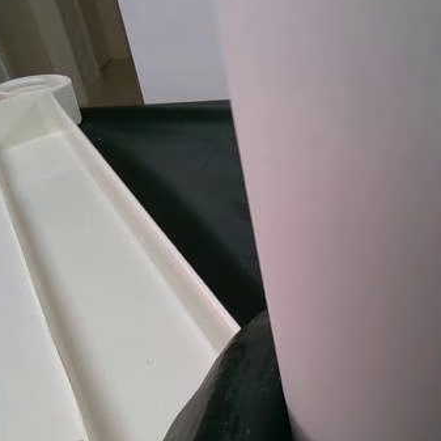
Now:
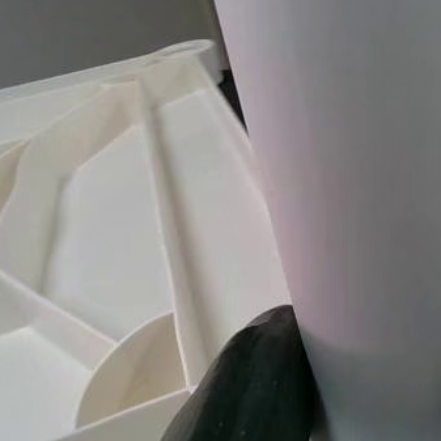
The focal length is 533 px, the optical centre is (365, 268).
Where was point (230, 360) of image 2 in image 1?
on the gripper
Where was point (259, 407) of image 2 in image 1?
on the gripper
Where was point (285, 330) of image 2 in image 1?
on the gripper
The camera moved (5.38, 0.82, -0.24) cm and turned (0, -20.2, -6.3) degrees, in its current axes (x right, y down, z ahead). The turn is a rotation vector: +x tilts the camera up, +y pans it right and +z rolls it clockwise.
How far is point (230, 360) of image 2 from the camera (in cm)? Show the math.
Match in image 1: it moves with the camera, so can't triangulate
Estimated depth ~ 7.3 cm
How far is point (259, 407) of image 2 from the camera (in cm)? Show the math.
Match in image 1: it moves with the camera, so can't triangulate
Estimated depth ~ 6.5 cm
